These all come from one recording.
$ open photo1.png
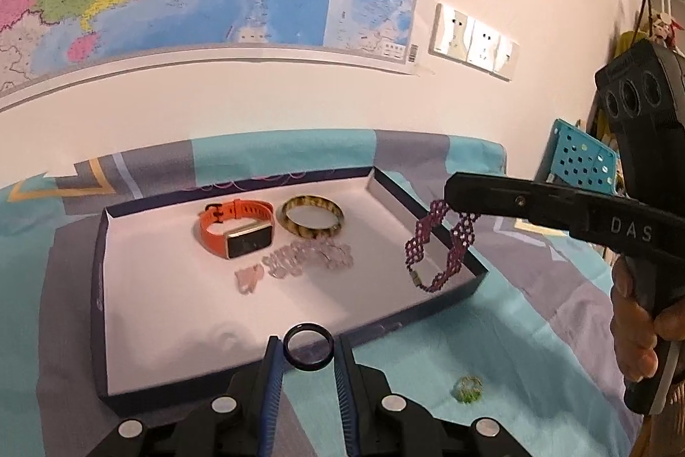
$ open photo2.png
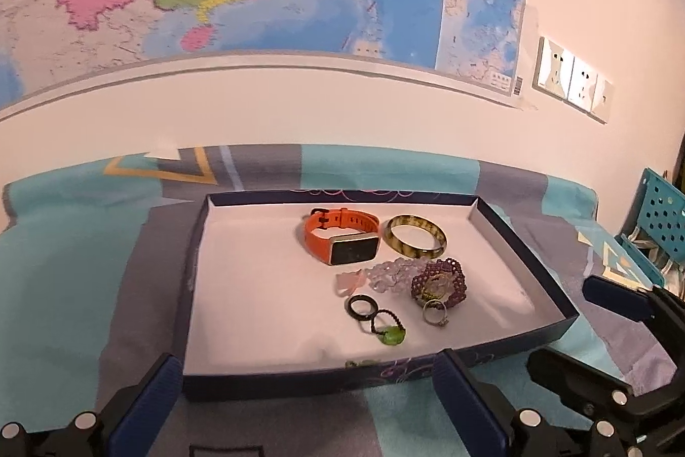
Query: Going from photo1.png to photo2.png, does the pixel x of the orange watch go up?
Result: yes
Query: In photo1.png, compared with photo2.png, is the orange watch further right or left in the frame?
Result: left
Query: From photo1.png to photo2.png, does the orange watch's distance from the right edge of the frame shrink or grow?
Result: shrink
